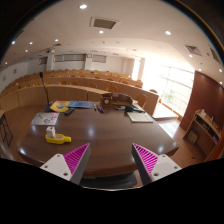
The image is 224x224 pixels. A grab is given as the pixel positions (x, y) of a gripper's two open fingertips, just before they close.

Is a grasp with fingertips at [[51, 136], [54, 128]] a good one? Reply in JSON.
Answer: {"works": true}

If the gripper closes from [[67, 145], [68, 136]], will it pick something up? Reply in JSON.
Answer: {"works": false, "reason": "off_balance"}

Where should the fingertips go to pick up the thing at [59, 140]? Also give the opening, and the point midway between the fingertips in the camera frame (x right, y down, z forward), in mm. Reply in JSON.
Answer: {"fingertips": [[45, 132], [56, 132]], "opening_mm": 79, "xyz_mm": [-371, 125, 423]}

